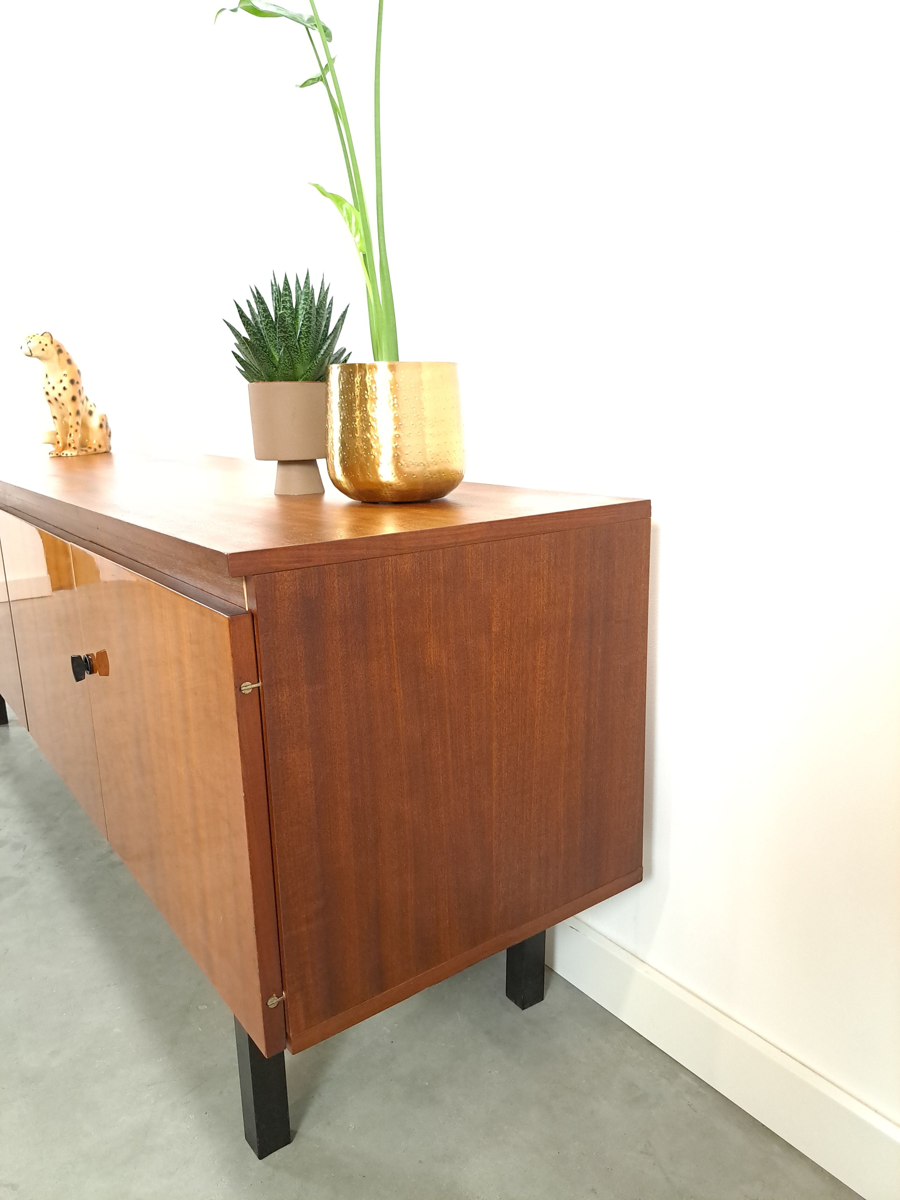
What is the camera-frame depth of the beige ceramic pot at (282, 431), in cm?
101.3
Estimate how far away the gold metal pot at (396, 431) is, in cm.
92.1
